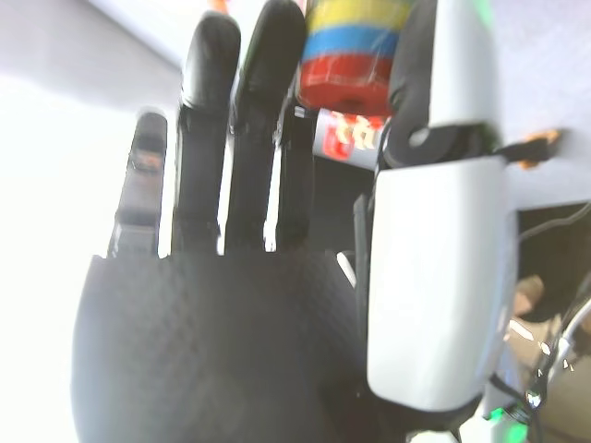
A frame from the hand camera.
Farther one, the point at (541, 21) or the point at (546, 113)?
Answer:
point at (546, 113)
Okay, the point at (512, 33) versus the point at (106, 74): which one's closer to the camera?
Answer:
point at (512, 33)
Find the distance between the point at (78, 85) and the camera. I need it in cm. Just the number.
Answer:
31.5
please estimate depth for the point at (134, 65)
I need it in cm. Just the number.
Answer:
35.3
